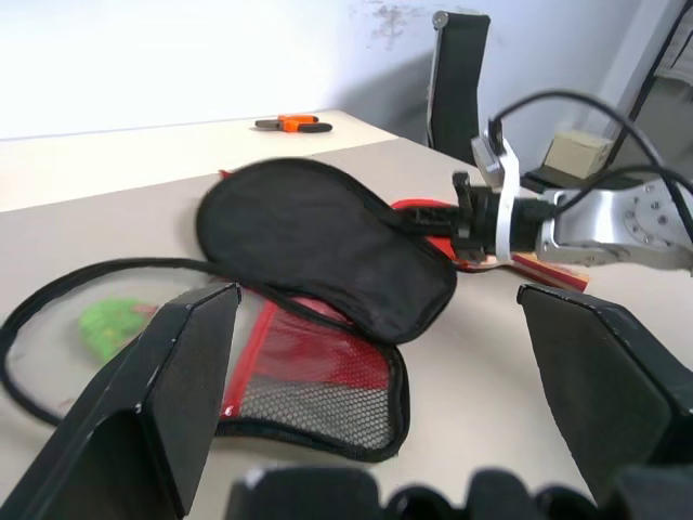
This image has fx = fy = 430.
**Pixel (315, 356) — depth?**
Along the camera's viewing axis, pixel (315, 356) is 329 millimeters out.

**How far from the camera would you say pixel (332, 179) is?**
The distance from the camera to pixel (332, 179) comes out to 550 millimeters.

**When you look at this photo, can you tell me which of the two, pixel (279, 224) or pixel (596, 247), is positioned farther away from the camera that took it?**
Depth comparison of pixel (279, 224) and pixel (596, 247): the farther is pixel (279, 224).

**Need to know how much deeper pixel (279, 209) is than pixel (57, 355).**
Along the optical axis, pixel (279, 209) is offset behind pixel (57, 355) by 209 millimeters.

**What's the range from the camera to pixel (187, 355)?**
The camera is separated from pixel (187, 355) by 71 millimeters.

